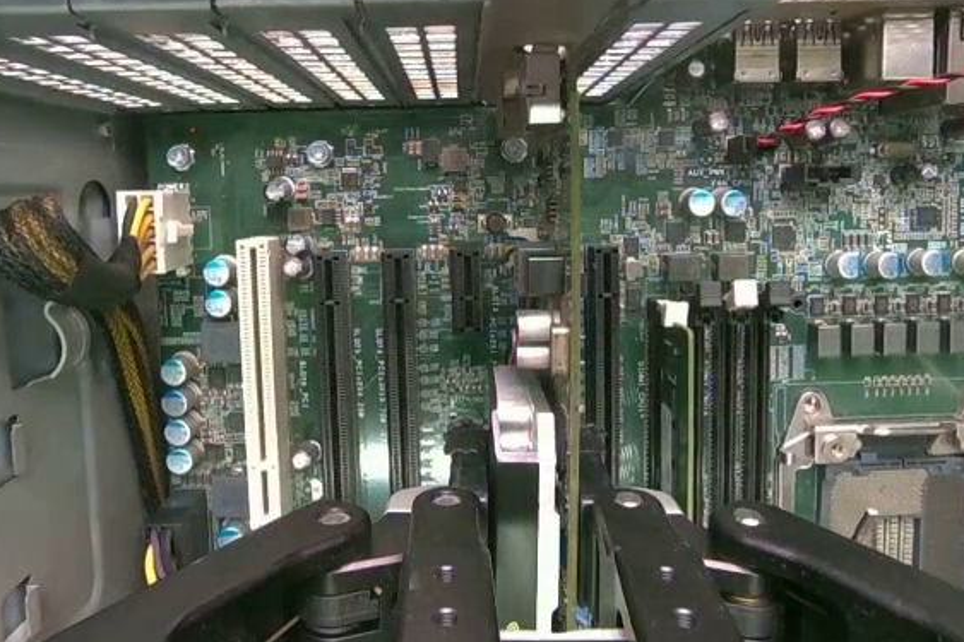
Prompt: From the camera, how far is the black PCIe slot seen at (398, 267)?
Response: 197 millimeters

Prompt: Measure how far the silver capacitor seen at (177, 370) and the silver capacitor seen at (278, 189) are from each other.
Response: 62 millimeters

